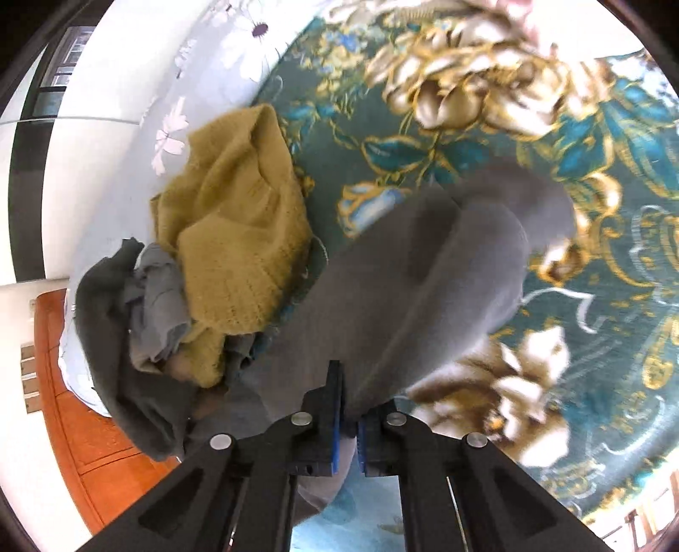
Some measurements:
the spot at 297,129-the spot at 506,121 closer to camera = spot at 506,121
the spot at 186,258 depth estimate (inches) = 9.8
measured depth of the spot at 554,299 (inches) = 5.5
depth of the spot at 227,243 (inches) = 9.7
